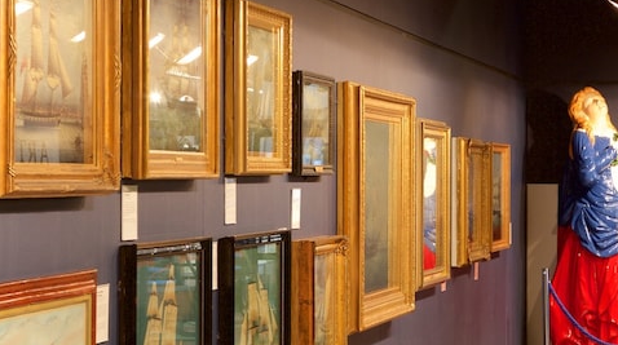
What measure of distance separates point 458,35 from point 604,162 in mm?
2511

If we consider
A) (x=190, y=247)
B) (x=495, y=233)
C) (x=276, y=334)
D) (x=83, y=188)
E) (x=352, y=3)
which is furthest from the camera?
(x=495, y=233)

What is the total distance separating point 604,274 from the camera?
10633mm

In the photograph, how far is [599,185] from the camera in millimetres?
10620

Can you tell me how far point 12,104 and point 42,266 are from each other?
0.49 meters

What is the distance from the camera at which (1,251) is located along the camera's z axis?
3332 millimetres

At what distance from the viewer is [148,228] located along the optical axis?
13.7 feet

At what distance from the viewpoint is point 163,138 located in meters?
4.10

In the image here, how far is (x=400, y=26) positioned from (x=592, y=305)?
14.4 ft

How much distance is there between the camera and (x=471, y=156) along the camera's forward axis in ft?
30.1

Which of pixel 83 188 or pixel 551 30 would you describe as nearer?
pixel 83 188

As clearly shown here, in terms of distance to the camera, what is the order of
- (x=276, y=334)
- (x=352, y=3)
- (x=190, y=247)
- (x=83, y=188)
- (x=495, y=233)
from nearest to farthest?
(x=83, y=188), (x=190, y=247), (x=276, y=334), (x=352, y=3), (x=495, y=233)

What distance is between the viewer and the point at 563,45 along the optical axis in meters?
11.6

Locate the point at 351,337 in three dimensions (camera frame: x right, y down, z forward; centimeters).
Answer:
(20, 79, 628)

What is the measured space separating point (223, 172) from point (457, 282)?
14.0 ft

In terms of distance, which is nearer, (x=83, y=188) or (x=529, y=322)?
(x=83, y=188)

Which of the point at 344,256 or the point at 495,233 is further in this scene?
the point at 495,233

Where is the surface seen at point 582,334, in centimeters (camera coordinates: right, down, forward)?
(223, 132, 1067)

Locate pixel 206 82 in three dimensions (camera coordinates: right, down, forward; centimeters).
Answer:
(-34, -30, 445)

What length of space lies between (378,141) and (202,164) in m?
2.31

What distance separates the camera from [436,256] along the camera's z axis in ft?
25.8

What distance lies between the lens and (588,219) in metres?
10.7

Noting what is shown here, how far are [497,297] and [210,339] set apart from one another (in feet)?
19.1
